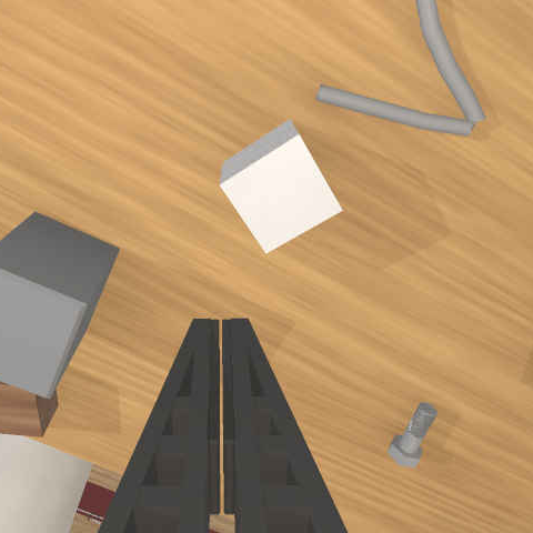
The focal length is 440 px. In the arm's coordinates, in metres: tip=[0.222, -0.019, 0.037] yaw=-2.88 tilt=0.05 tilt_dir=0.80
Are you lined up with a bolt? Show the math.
Bolt: at (412, 436)
Going straight down, the gripper lands at: (228, 232)
Error right in the picture ≈ 0.082 m
Error up in the picture ≈ -0.093 m
Picture right, in the arm's axes = (cos(yaw), sin(yaw)) = (cos(-2.88), sin(-2.88)) = (-0.966, -0.259)
Picture up, in the arm's axes = (-sin(yaw), cos(yaw)) = (0.259, -0.966)
Move = error right · picture right + error up · picture up = 0.082 · (-0.966, -0.259) + (-0.093) · (0.259, -0.966) = (-0.103, 0.069) m
Target = tip + move = (0.222, -0.019) + (-0.103, 0.069) = (0.119, 0.050) m
Length of the move = √((-0.103)² + 0.069²) = 0.124 m
Lined up (within 0.02 m)? 0.124 ≥ 0.02, so no
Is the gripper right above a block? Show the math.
Block: at (278, 188)
Going straight down, the gripper lands at: (228, 232)
Error right in the picture ≈ 0.015 m
Error up in the picture ≈ 0.025 m
Picture right, in the arm's axes = (cos(yaw), sin(yaw)) = (cos(-2.88), sin(-2.88)) = (-0.966, -0.259)
Picture up, in the arm's axes = (-sin(yaw), cos(yaw)) = (0.259, -0.966)
Move = error right · picture right + error up · picture up = 0.015 · (-0.966, -0.259) + 0.025 · (0.259, -0.966) = (-0.008, -0.028) m
Target = tip + move = (0.222, -0.019) + (-0.008, -0.028) = (0.214, -0.047) m
Length of the move = √((-0.008)² + (-0.028)²) = 0.029 m
Lined up (within 0.02 m)? 0.029 ≥ 0.02, so no
